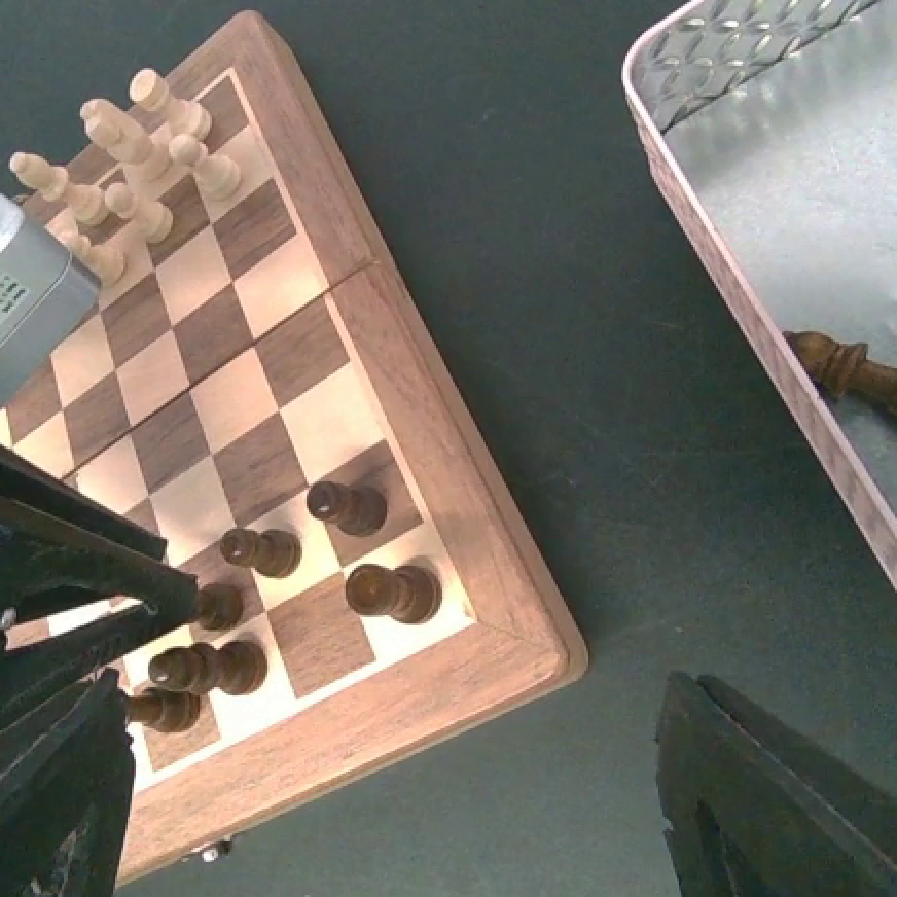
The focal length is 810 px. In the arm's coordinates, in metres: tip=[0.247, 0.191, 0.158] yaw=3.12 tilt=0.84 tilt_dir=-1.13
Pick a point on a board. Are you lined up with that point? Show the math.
Board: pixel (258, 363)
Going straight down, the gripper lands at: (632, 692)
Gap right in the image ≈ -0.111 m
Gap up in the image ≈ 0.110 m
Image right, in the arm's axes = (cos(yaw), sin(yaw)) = (cos(3.12), sin(3.12)) = (-1.000, 0.022)
Image up, in the arm's axes = (-sin(yaw), cos(yaw)) = (-0.022, -1.000)
Move = gap right × image right + gap up × image up = -0.111 × (-1.000, 0.022) + 0.110 × (-0.022, -1.000) = (0.109, -0.112) m
New position = tip + move = (0.247, 0.191) + (0.109, -0.112) = (0.356, 0.079) m
Distance to move = √(0.109² + (-0.112)²) = 0.156 m
Lined up (within 0.02 m)? 0.156 ≥ 0.02, so no
